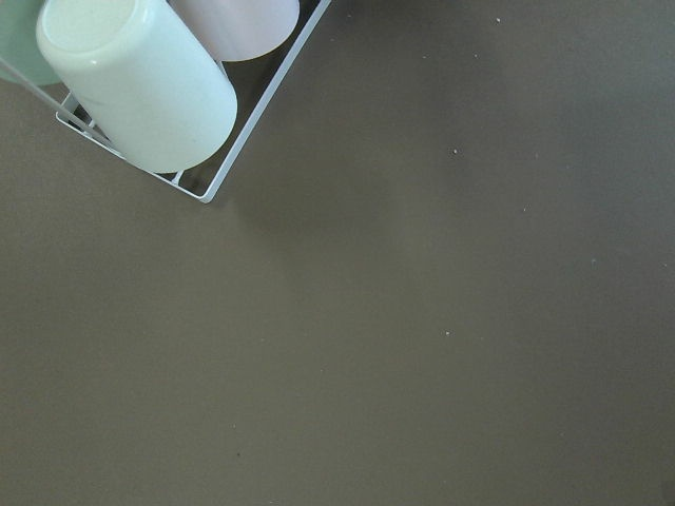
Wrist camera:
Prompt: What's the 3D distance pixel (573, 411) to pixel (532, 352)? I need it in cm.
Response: The distance is about 4.7 cm.

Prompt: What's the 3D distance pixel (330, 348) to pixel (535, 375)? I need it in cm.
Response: The distance is about 14.2 cm.

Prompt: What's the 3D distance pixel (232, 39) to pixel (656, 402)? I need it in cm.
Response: The distance is about 35.5 cm.

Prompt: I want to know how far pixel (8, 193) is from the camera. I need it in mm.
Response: The camera is 366 mm from pixel (8, 193).

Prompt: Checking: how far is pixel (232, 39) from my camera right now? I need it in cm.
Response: About 26.4 cm from the camera.

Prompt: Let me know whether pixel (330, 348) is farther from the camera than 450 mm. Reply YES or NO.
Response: NO

